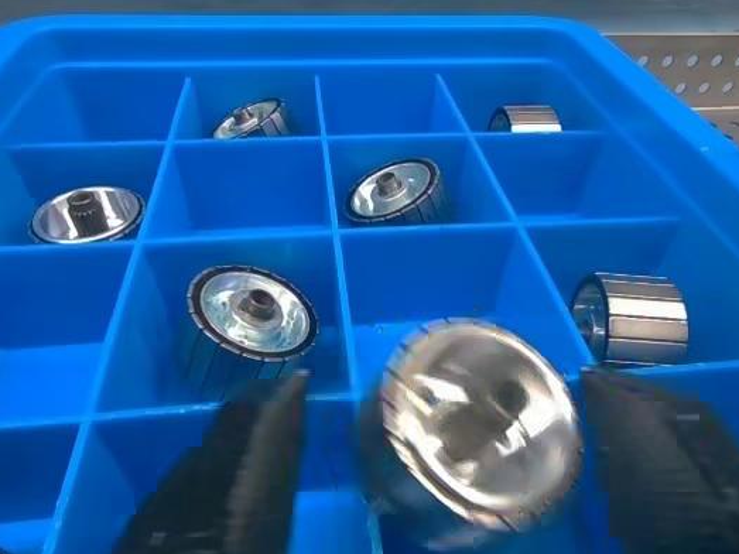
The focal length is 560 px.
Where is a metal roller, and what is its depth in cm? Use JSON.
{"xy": [252, 327], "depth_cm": 15.0}
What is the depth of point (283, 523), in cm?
8.6
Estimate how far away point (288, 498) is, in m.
0.092
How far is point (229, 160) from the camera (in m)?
0.186
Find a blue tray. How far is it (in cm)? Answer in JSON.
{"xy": [38, 386], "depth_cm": 15.3}
